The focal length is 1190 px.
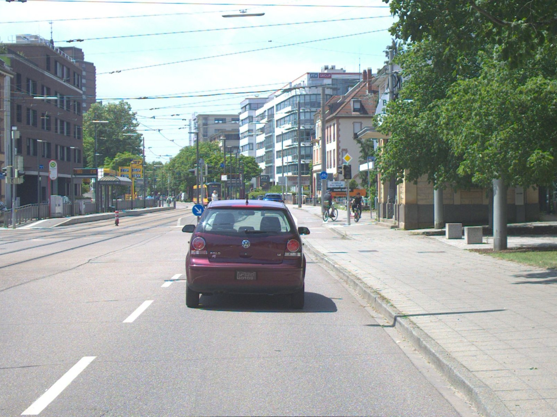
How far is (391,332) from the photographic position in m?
13.7

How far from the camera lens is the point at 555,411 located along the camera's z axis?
8.17 metres

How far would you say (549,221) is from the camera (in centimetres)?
4860

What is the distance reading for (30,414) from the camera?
8.36 metres

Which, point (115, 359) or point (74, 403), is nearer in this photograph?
point (74, 403)

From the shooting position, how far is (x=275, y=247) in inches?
602

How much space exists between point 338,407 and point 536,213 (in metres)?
41.3

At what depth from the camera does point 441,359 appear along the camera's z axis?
1067 cm

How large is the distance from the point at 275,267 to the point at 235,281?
2.23 ft

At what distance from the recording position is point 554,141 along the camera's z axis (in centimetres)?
3209

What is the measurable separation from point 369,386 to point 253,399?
3.69 feet

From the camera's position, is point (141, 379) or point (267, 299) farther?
point (267, 299)

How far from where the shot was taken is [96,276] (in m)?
23.4

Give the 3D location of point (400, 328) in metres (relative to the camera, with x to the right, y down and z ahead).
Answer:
(1.45, 1.43, 14.20)

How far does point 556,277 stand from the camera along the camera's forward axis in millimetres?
19668

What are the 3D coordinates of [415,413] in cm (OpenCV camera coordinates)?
(97, 145, 849)

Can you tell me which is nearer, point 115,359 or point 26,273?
point 115,359

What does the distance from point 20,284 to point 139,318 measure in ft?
24.7

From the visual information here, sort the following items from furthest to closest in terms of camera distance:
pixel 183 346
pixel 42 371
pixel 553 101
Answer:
1. pixel 553 101
2. pixel 183 346
3. pixel 42 371

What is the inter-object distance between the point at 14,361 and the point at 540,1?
11485 mm

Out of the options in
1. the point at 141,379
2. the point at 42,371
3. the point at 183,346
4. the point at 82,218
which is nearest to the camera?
the point at 141,379

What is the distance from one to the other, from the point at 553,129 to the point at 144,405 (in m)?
21.6

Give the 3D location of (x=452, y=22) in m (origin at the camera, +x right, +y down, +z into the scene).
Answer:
(2.93, -3.11, 20.07)
